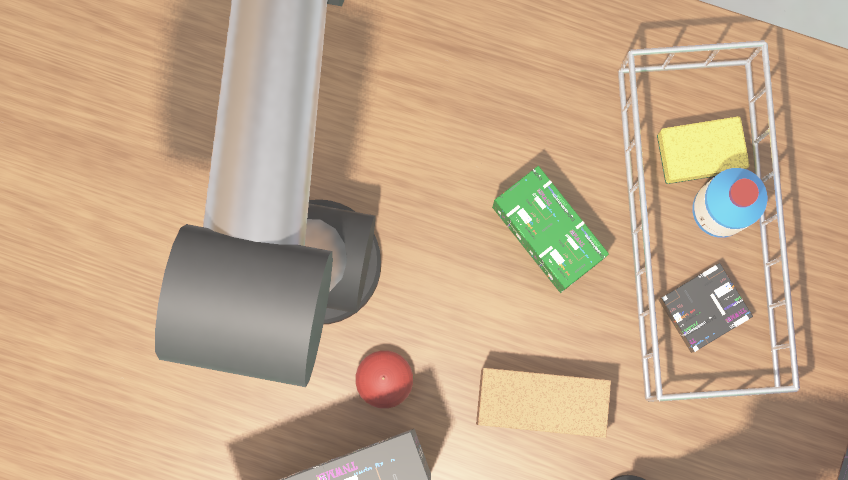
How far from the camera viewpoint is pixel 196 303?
1.212m

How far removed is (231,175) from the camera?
1.280 m

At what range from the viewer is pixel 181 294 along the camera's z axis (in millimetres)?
1213

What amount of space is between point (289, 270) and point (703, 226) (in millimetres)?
756

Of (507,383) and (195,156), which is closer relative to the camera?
(507,383)

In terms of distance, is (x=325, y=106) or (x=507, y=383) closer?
(x=507, y=383)

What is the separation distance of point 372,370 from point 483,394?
129 mm

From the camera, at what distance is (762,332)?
1.855m

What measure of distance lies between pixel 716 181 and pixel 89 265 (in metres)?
0.727

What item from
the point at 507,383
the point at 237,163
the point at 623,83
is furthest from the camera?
the point at 623,83

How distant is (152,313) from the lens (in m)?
1.861

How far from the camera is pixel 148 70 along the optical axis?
1892mm

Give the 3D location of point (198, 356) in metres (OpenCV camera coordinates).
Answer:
(-0.174, 0.090, 1.234)

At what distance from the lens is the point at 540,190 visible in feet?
5.916

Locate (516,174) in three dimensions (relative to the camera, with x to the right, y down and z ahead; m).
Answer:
(0.109, -0.077, 1.876)

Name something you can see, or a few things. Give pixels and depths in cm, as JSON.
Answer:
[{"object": "sponge", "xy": [702, 149], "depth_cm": 183.9}, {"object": "bottle", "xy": [729, 202], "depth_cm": 174.6}]

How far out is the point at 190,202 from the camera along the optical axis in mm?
1875

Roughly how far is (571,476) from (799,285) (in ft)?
1.136
